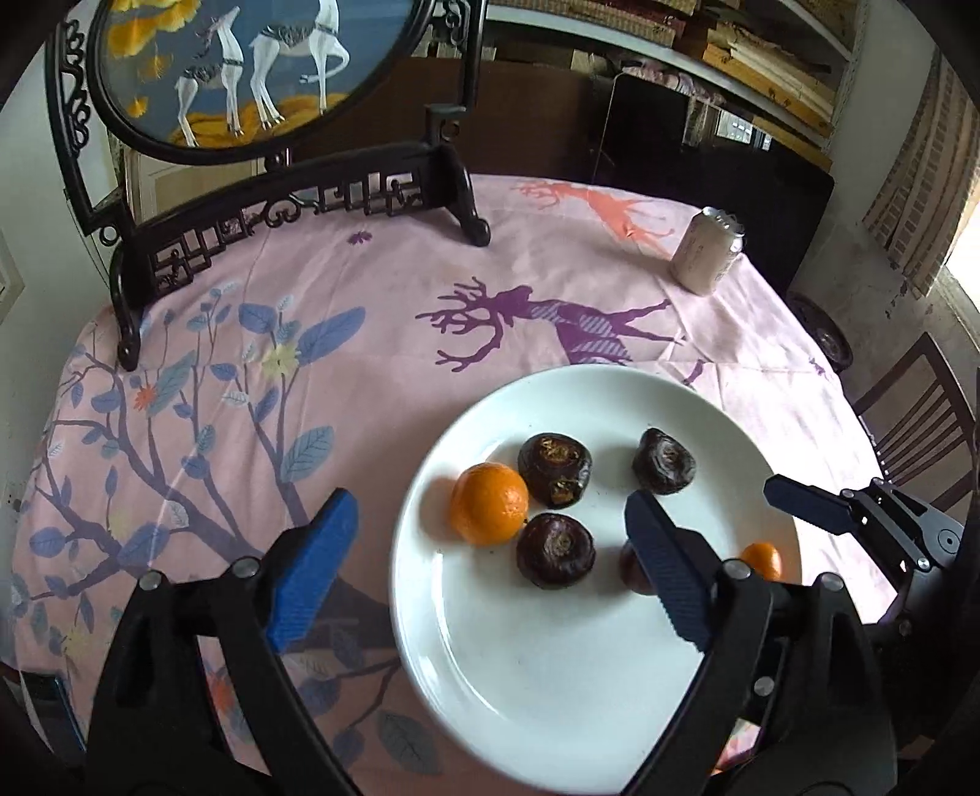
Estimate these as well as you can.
- What's the actual width across the small smooth orange located at (488, 504)? In cm, please.
- 3.7 centimeters.
- What's the camera depth reading for the small smooth orange located at (488, 504)? In cm, please.
- 16.4 centimeters.
- What's the depth of the white round plate in this frame? In cm, please.
- 14.5 centimeters.
- What distance separates the white round plate located at (563, 686) from the small smooth orange located at (488, 504)? In cm, please.
- 10.9 centimeters.
